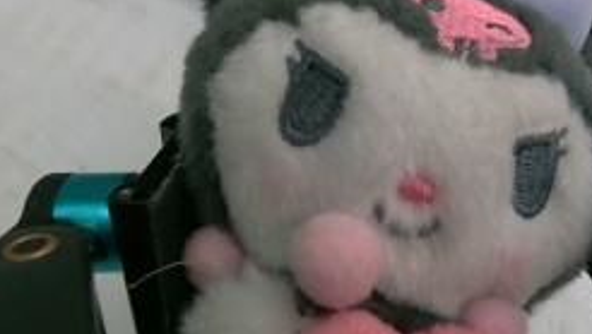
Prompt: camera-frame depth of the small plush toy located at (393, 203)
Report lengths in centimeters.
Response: 6.8 centimeters

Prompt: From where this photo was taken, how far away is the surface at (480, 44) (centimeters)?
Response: 7.0 centimeters

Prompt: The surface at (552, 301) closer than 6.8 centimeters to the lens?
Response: no

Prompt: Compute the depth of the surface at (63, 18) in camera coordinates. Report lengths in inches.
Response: 8.1 inches

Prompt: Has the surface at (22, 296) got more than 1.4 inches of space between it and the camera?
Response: yes

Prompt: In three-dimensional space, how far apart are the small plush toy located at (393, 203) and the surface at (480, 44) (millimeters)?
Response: 25 millimeters

